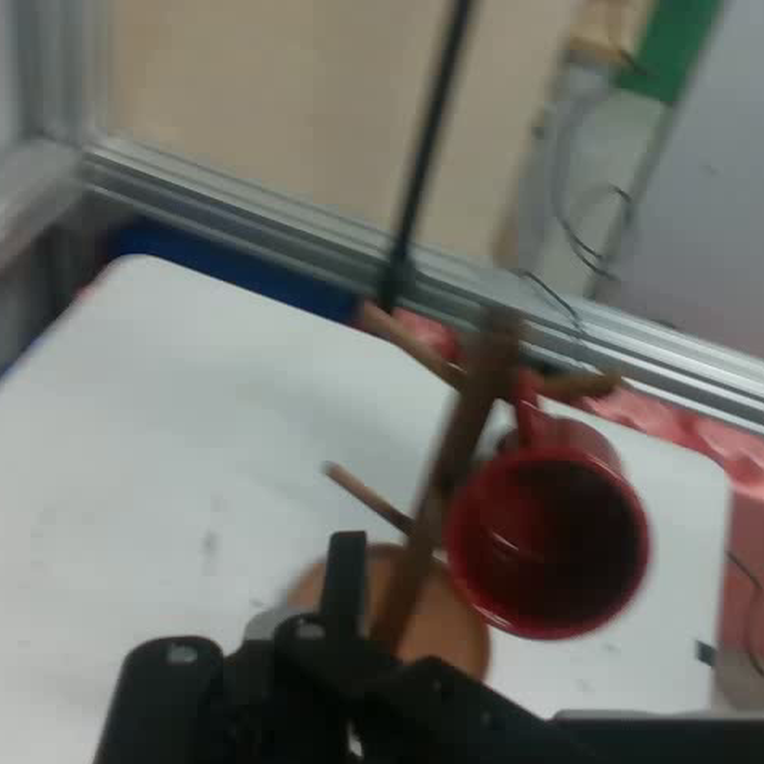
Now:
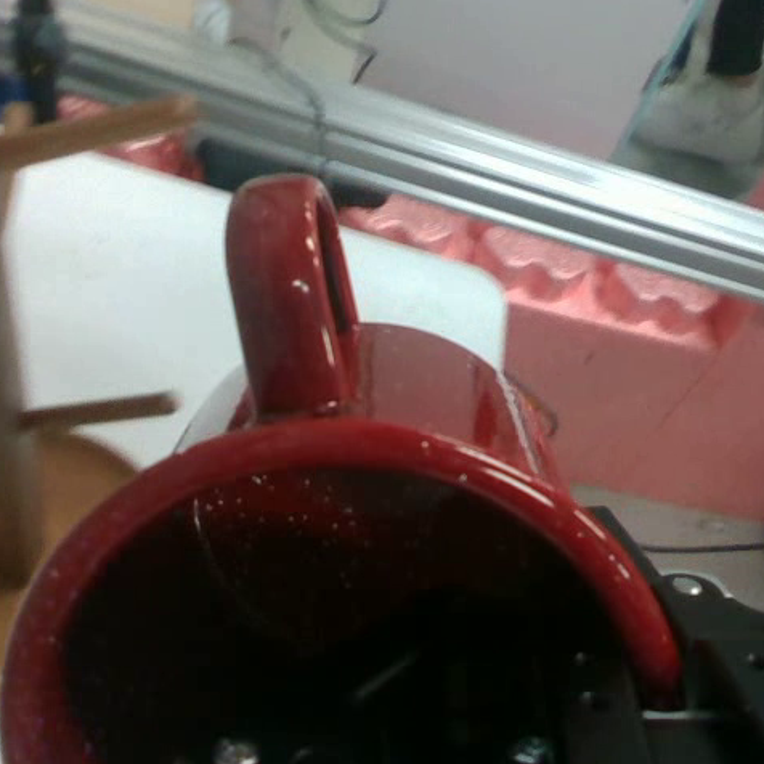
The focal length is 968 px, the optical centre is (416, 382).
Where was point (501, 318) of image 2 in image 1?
[723, 496]
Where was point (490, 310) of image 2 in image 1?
[714, 489]
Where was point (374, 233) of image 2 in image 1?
[605, 417]
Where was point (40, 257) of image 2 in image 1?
[392, 425]
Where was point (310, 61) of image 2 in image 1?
[559, 280]
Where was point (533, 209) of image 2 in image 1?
[744, 409]
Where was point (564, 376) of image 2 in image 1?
[759, 552]
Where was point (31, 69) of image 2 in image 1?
[385, 293]
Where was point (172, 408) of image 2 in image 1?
hidden
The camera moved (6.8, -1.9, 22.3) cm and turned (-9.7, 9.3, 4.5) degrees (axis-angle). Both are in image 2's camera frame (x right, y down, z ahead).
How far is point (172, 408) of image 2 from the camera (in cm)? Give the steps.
Same point in image 1: hidden, so can't triangulate
Depth ≈ 34.3 cm
